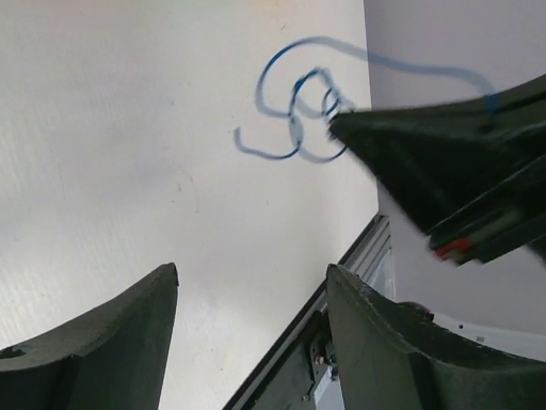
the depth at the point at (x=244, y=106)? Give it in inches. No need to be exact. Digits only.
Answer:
17
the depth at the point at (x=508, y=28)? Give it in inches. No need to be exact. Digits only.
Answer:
26
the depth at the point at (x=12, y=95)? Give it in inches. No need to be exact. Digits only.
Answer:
9
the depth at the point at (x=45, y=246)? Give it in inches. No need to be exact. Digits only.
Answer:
10
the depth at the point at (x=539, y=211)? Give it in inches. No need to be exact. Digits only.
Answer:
8
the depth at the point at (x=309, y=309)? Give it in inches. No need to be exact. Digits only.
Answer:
23
